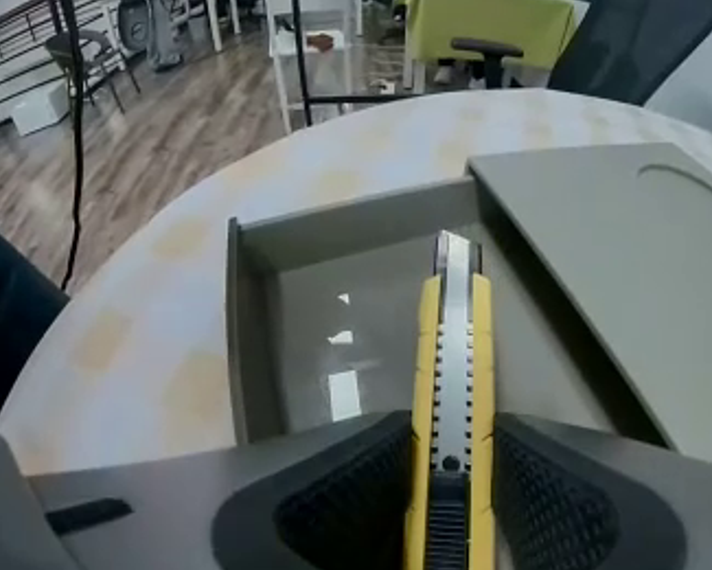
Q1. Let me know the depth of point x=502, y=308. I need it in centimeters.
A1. Close to 15.2 cm.

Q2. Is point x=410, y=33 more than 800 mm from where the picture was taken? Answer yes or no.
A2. yes

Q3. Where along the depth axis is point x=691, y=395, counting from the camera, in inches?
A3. Estimated at 2.8 in.

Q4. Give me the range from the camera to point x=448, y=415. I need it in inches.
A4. Roughly 3.9 in.

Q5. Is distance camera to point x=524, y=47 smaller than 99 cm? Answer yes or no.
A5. no

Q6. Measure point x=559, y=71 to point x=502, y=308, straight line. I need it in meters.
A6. I get 1.140 m.

